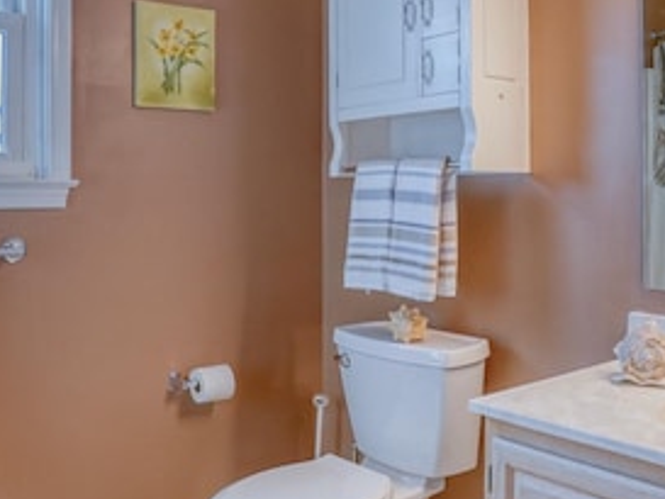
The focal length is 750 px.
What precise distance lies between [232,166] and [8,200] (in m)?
0.71

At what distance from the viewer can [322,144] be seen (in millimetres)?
2648

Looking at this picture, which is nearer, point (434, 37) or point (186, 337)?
point (434, 37)

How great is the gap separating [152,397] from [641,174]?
154 cm

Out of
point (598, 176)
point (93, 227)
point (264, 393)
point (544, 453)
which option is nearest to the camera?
point (544, 453)

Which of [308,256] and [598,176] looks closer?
[598,176]

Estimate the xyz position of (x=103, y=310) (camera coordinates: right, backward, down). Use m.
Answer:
(-0.67, -2.22, 0.17)

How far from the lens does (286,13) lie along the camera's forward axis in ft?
8.33

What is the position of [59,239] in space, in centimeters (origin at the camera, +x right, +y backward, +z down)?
(-77, -213, -3)

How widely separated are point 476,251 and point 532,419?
2.75 ft

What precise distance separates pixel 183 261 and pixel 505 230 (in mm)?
999

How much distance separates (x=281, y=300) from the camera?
2594 mm

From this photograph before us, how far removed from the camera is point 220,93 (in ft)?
7.90

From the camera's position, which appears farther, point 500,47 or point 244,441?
point 244,441

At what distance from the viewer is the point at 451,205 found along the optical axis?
1964 mm

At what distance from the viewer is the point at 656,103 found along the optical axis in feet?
5.56

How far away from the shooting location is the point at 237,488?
1899mm

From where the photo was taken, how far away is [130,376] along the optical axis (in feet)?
7.50

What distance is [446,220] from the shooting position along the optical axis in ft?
6.45

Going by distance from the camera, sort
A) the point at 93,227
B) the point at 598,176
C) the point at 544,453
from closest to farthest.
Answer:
the point at 544,453 → the point at 598,176 → the point at 93,227

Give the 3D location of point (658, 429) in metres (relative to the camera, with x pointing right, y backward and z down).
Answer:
(0.55, -1.27, 0.30)

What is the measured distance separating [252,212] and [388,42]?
0.77 metres

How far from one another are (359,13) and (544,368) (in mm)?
1116
